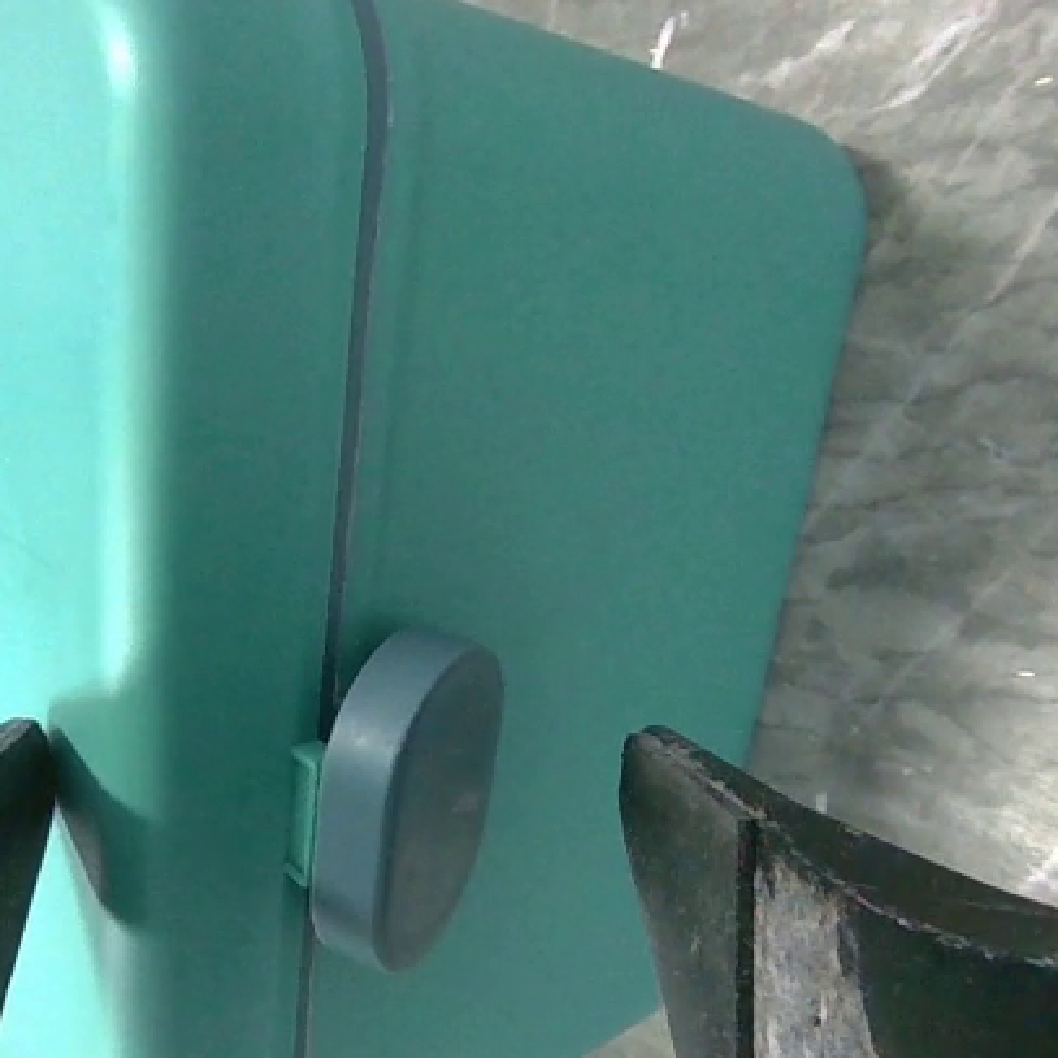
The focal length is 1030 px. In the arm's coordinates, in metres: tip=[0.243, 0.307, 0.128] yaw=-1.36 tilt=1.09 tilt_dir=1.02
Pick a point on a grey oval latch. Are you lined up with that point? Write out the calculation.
Grey oval latch: pixel (406, 794)
Going straight down, the gripper lands at: (565, 683)
Offset right in the picture ≈ 0.021 m, ignoring height (the point only appears left of the landing spot because of the viewpoint)
Offset up in the picture ≈ 0.000 m
Picture right, in the arm's axes = (cos(yaw), sin(yaw)) = (cos(-1.36), sin(-1.36)) = (0.209, -0.978)
Picture up, in the arm's axes = (-sin(yaw), cos(yaw)) = (0.978, 0.209)
Move = offset right × picture right + offset up × picture up = 0.021 × (0.209, -0.978) + 0.000 × (0.978, 0.209) = (0.004, -0.021) m
Goal = tip + move = (0.243, 0.307) + (0.004, -0.021) = (0.247, 0.286) m
Distance to move = √(0.004² + (-0.021)²) = 0.021 m
Lined up (within 0.02 m)? 0.021 ≥ 0.02, so no
